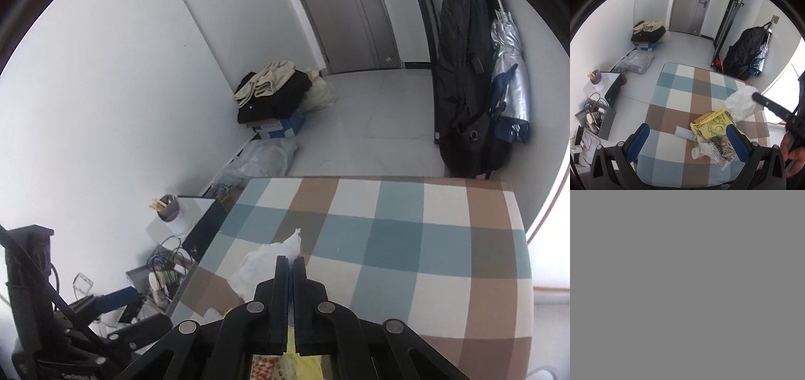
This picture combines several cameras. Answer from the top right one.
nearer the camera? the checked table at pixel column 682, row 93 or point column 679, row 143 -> point column 679, row 143
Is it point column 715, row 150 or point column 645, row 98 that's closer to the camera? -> point column 715, row 150
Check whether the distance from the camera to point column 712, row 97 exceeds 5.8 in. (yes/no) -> yes
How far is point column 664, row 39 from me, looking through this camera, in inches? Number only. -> 49.0
